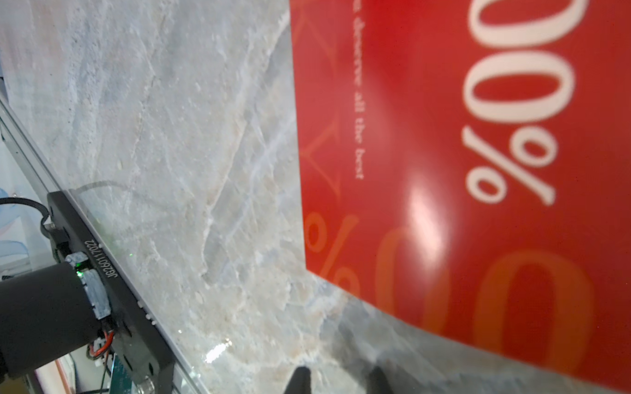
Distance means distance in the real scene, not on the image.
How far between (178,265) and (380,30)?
0.15m

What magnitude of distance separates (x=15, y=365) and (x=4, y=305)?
0.04 meters

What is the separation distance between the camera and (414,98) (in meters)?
0.07

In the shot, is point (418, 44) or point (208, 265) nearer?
point (418, 44)

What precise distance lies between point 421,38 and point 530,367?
0.228 ft

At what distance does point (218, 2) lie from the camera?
106 mm

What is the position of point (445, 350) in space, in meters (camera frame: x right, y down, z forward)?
(0.033, 0.037, 0.076)

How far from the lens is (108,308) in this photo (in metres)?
0.24

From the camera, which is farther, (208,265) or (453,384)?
(208,265)

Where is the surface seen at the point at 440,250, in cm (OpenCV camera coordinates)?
(2.8, 1.2, 6.8)

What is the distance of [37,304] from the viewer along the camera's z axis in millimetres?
223

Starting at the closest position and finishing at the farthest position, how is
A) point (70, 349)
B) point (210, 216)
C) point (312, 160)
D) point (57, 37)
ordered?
point (312, 160)
point (210, 216)
point (57, 37)
point (70, 349)

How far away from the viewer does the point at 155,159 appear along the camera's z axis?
0.16 meters

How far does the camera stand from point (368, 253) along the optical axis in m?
0.08

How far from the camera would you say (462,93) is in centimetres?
5.8

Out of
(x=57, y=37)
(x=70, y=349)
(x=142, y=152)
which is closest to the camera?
(x=142, y=152)

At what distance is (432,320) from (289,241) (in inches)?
2.07

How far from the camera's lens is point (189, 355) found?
187 mm

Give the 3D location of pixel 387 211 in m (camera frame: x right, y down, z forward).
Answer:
(0.018, 0.003, 0.076)

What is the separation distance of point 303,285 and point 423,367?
0.04 meters

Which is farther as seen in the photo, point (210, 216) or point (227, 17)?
point (210, 216)

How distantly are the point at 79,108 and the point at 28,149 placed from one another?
18.8 cm

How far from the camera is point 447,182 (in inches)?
2.50
